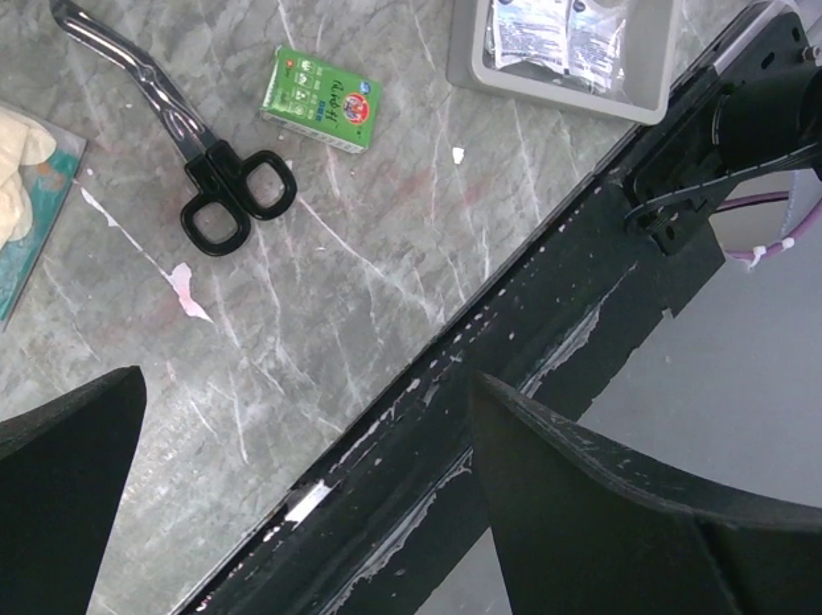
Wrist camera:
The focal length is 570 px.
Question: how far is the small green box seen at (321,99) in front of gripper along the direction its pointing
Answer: 18.1 centimetres

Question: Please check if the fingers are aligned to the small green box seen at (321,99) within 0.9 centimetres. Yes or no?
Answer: no

